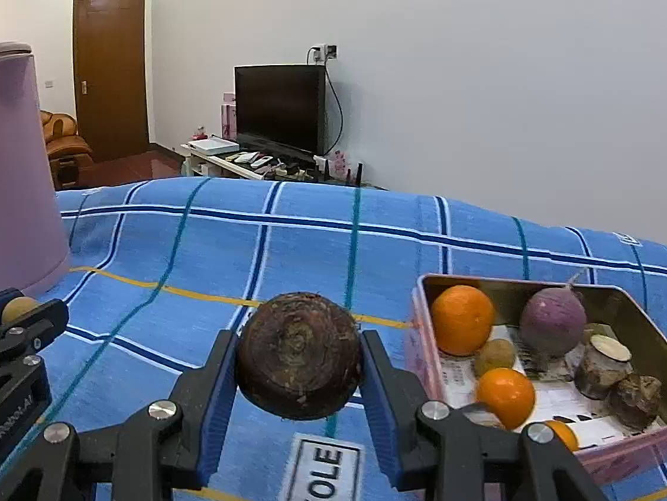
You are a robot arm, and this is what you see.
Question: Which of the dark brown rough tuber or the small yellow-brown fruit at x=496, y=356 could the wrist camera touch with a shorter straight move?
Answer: the dark brown rough tuber

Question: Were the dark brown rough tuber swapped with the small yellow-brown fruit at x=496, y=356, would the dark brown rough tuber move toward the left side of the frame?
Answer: no

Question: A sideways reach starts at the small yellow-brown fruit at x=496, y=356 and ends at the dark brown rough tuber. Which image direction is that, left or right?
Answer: left

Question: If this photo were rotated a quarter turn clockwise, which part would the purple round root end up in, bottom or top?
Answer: bottom

